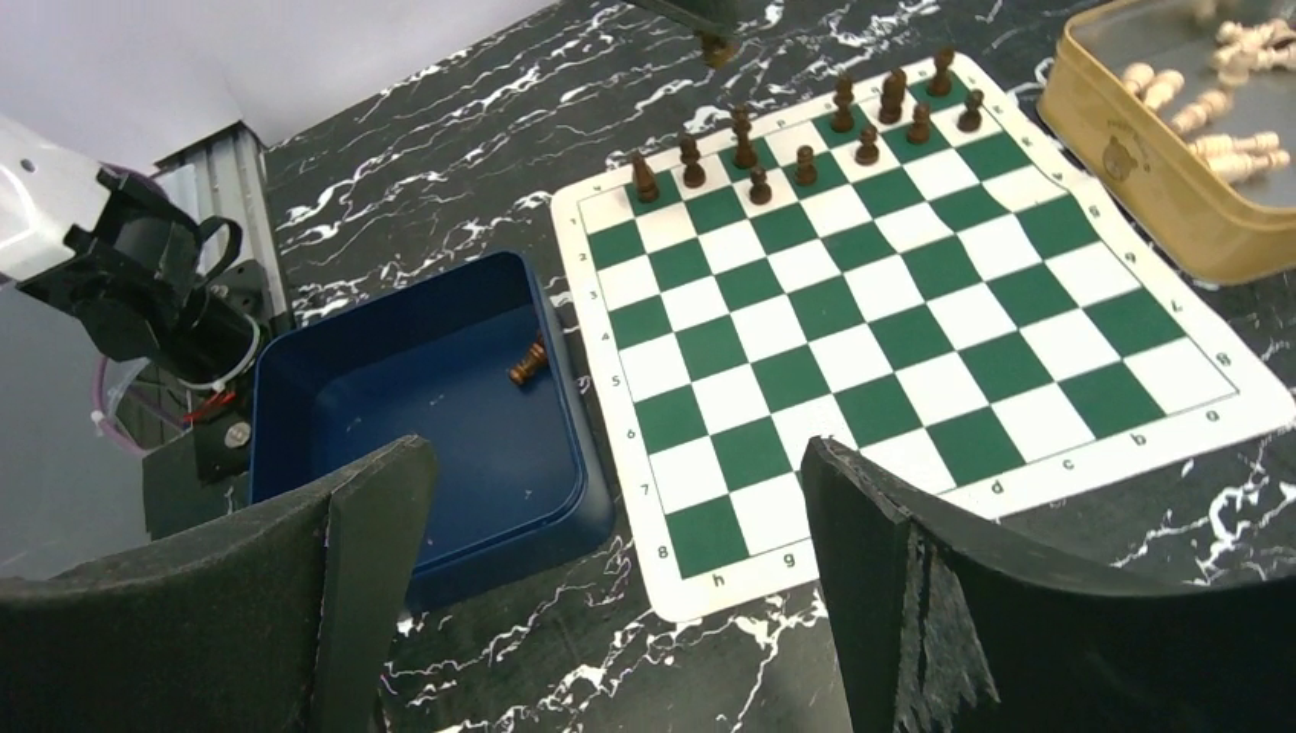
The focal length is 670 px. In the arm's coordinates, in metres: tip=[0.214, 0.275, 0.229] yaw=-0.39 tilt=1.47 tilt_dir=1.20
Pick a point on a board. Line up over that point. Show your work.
Board: pixel (933, 312)
Spot straight below the gripper: (728, 645)
Offset right in the image ≈ 0.136 m
Offset up in the image ≈ 0.176 m
Image right, in the arm's axes = (cos(yaw), sin(yaw)) = (cos(-0.39), sin(-0.39)) = (0.925, -0.380)
Image up, in the arm's axes = (-sin(yaw), cos(yaw)) = (0.380, 0.925)
Move = offset right × image right + offset up × image up = 0.136 × (0.925, -0.380) + 0.176 × (0.380, 0.925) = (0.193, 0.111) m
New position = tip + move = (0.214, 0.275) + (0.193, 0.111) = (0.407, 0.386) m
Distance to move = √(0.193² + 0.111²) = 0.223 m
Lined up before the move (within 0.02 m)? 0.223 ≥ 0.02, so no
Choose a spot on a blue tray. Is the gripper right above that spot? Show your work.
Blue tray: pixel (388, 373)
Spot straight below the gripper: (728, 645)
Offset right in the image ≈ -0.218 m
Offset up in the image ≈ 0.189 m
Image right, in the arm's axes = (cos(yaw), sin(yaw)) = (cos(-0.39), sin(-0.39)) = (0.925, -0.380)
Image up, in the arm's axes = (-sin(yaw), cos(yaw)) = (0.380, 0.925)
Move = offset right × image right + offset up × image up = -0.218 × (0.925, -0.380) + 0.189 × (0.380, 0.925) = (-0.130, 0.258) m
New position = tip + move = (0.214, 0.275) + (-0.130, 0.258) = (0.084, 0.533) m
Distance to move = √((-0.130)² + 0.258²) = 0.289 m
Lined up (within 0.02 m)? 0.289 ≥ 0.02, so no
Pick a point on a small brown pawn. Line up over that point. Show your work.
Small brown pawn: pixel (763, 191)
Spot straight below the gripper: (728, 645)
Offset right in the image ≈ 0.051 m
Offset up in the image ≈ 0.289 m
Image right, in the arm's axes = (cos(yaw), sin(yaw)) = (cos(-0.39), sin(-0.39)) = (0.925, -0.380)
Image up, in the arm's axes = (-sin(yaw), cos(yaw)) = (0.380, 0.925)
Move = offset right × image right + offset up × image up = 0.051 × (0.925, -0.380) + 0.289 × (0.380, 0.925) = (0.157, 0.248) m
New position = tip + move = (0.214, 0.275) + (0.157, 0.248) = (0.371, 0.523) m
Distance to move = √(0.157² + 0.248²) = 0.294 m
Lined up before the move (within 0.02 m)? 0.294 ≥ 0.02, so no
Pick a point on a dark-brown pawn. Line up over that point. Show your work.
Dark-brown pawn: pixel (645, 179)
Spot straight below the gripper: (728, 645)
Offset right in the image ≈ -0.029 m
Offset up in the image ≈ 0.307 m
Image right, in the arm's axes = (cos(yaw), sin(yaw)) = (cos(-0.39), sin(-0.39)) = (0.925, -0.380)
Image up, in the arm's axes = (-sin(yaw), cos(yaw)) = (0.380, 0.925)
Move = offset right × image right + offset up × image up = -0.029 × (0.925, -0.380) + 0.307 × (0.380, 0.925) = (0.090, 0.295) m
New position = tip + move = (0.214, 0.275) + (0.090, 0.295) = (0.304, 0.570) m
Distance to move = √(0.090² + 0.295²) = 0.308 m
Lined up before the move (within 0.02 m)? 0.308 ≥ 0.02, so no
